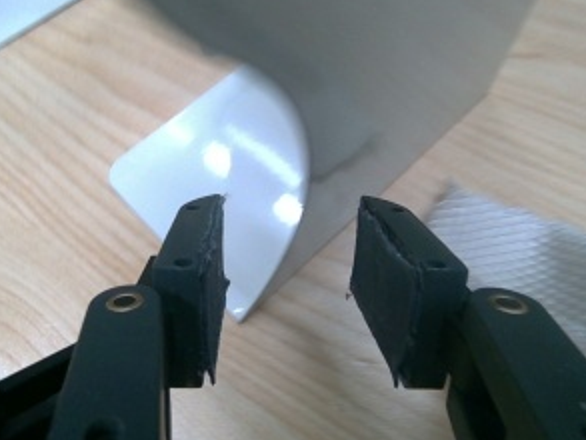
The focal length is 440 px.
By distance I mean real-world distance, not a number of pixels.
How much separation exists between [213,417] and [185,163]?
0.095 metres

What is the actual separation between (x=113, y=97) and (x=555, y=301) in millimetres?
189

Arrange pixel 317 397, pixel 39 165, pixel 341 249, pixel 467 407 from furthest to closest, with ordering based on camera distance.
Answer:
pixel 39 165 → pixel 341 249 → pixel 317 397 → pixel 467 407

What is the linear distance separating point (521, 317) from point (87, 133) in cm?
17.5

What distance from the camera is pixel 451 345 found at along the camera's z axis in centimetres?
7.7

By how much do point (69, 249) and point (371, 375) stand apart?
0.378ft

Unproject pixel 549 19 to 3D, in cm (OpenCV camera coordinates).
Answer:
(11.4, -9.0, 20.3)

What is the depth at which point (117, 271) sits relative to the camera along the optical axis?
151mm

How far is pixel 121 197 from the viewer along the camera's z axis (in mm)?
166

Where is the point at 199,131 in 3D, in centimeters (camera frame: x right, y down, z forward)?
(-4.0, -3.7, 17.9)

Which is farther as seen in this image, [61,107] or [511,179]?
[61,107]

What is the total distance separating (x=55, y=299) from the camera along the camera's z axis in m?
0.147

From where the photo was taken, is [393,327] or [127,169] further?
[127,169]

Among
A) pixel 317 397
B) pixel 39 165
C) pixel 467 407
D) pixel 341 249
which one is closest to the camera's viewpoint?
pixel 467 407

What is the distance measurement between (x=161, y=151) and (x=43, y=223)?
5.4 centimetres

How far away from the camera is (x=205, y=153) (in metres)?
0.174

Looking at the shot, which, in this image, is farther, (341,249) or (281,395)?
(341,249)

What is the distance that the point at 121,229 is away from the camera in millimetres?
159

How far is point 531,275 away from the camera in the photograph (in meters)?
0.148

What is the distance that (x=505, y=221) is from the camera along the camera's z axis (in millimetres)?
157

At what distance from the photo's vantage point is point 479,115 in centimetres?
17.9

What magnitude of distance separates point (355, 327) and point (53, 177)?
5.23 inches

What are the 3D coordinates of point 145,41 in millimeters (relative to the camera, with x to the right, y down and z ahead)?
(-73, -88, 206)
